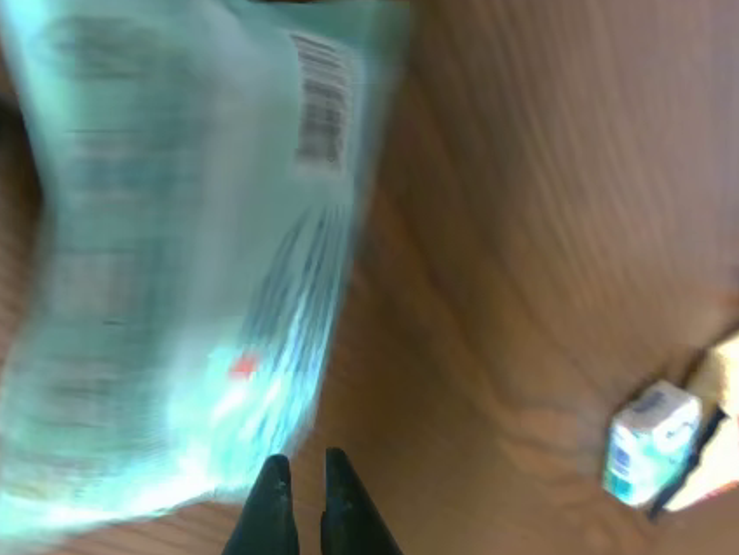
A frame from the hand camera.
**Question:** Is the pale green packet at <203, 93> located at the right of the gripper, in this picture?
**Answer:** No.

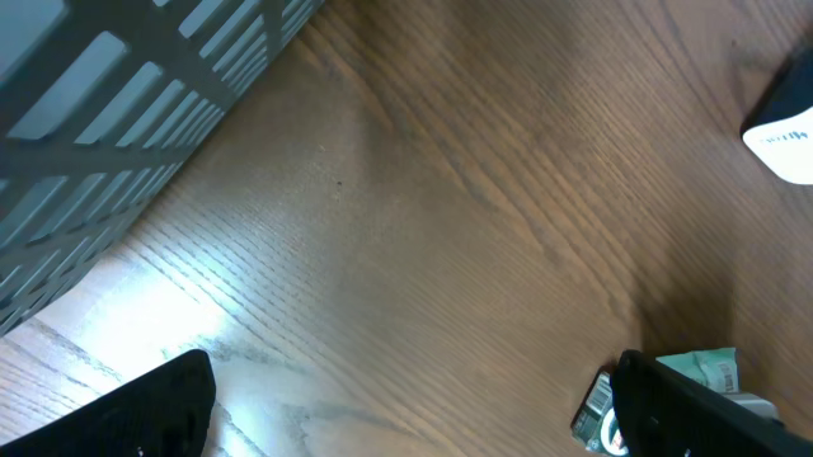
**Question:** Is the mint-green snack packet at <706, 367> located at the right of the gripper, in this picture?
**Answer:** Yes.

